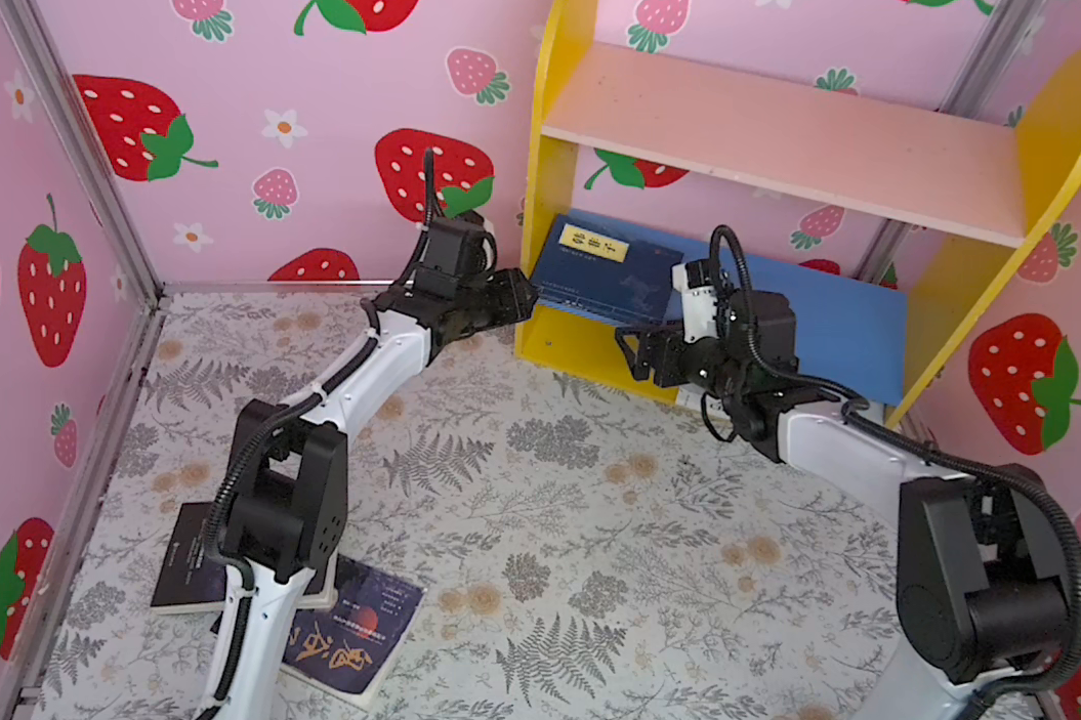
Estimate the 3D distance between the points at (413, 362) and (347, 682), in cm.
36.6
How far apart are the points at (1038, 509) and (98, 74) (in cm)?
110.4
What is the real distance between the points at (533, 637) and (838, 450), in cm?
42.4
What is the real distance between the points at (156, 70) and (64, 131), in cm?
15.4
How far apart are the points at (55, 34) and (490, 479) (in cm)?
80.3
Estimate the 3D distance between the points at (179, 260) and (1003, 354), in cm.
120.5
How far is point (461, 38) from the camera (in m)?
0.97
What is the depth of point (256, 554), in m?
0.62
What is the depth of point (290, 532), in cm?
60.3
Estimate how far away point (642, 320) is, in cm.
98.1
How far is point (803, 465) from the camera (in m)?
0.68
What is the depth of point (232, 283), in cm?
129.1
